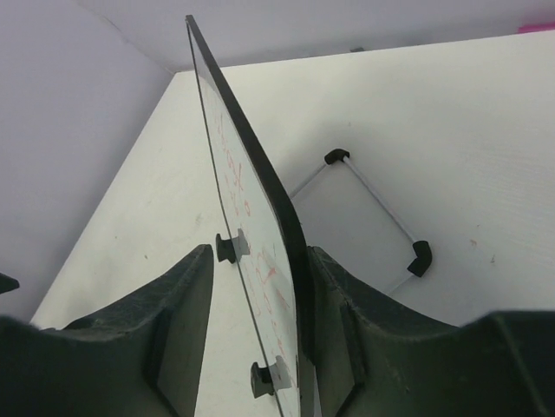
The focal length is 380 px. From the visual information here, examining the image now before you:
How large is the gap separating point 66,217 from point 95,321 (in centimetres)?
95.3

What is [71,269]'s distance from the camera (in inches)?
32.30

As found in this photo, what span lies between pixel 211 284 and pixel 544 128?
0.238 meters

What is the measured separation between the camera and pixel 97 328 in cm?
6.8

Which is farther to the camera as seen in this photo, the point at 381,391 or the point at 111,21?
the point at 111,21

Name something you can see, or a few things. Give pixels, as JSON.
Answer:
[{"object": "whiteboard", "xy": [234, 187]}]

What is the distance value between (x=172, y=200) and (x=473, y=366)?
0.597 m

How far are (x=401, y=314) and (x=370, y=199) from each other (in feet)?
0.807

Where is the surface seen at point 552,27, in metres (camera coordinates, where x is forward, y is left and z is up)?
(0.280, -0.202, 0.133)

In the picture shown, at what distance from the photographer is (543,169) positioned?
0.770ft

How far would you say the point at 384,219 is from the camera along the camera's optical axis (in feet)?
0.988

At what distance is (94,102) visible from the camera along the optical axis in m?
0.878

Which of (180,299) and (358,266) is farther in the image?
(358,266)

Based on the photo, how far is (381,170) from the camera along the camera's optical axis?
1.069ft

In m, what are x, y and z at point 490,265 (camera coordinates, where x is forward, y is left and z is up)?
(0.232, -0.129, -0.035)

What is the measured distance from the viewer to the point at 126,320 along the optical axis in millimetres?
76

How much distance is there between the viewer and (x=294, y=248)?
0.122m
